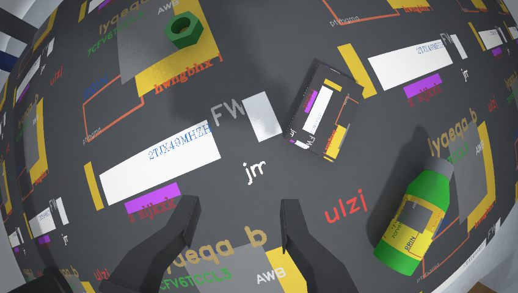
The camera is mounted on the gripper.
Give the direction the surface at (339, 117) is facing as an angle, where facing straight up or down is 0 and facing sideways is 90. 0 degrees.
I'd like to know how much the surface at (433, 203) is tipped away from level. 29 degrees.
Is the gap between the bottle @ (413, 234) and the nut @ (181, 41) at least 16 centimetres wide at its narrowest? Yes.
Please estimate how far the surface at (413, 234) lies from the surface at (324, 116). 12 centimetres.
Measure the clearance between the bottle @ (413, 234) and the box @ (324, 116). 7 centimetres.
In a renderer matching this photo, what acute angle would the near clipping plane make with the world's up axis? 86 degrees.
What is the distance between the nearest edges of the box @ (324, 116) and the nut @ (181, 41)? 11 centimetres.
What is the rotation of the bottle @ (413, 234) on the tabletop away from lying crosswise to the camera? 61 degrees.
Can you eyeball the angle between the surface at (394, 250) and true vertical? 33 degrees.
